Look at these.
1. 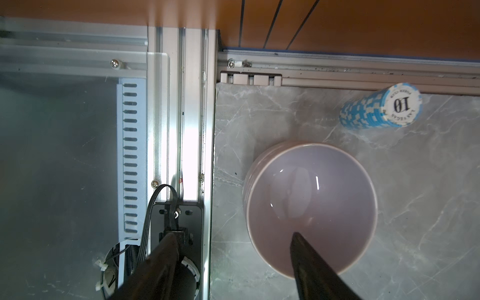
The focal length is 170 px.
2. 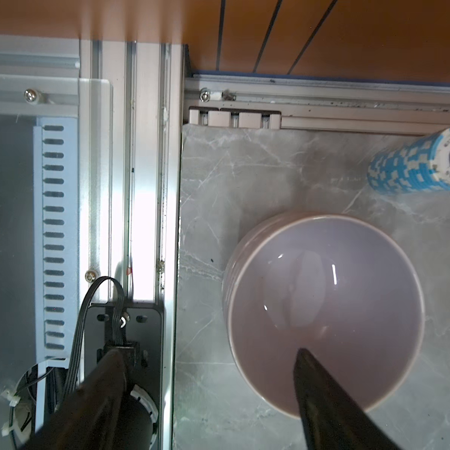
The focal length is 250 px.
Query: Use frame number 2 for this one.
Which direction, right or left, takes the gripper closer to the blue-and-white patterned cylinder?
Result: right
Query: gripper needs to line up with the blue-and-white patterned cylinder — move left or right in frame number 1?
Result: right
